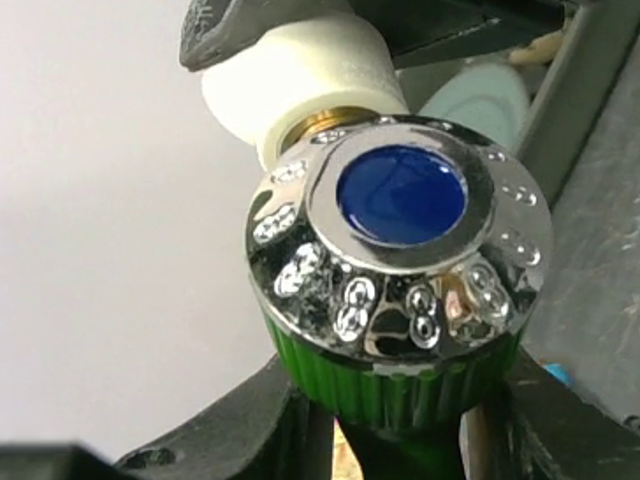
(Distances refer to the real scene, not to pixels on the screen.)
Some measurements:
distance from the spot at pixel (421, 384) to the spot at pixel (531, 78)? approx. 19.4 inches
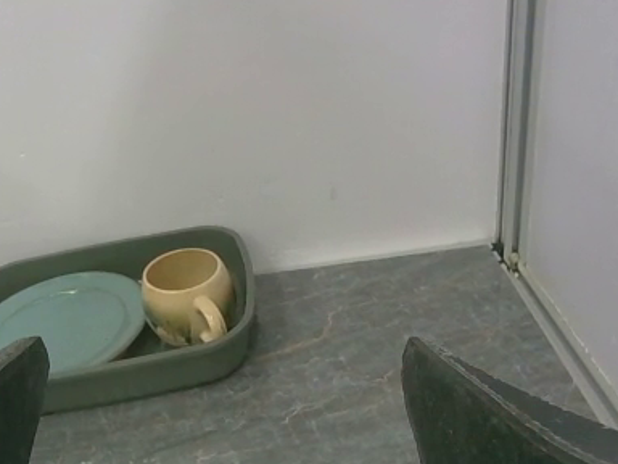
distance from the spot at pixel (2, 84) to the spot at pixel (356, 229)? approx. 18.4 inches
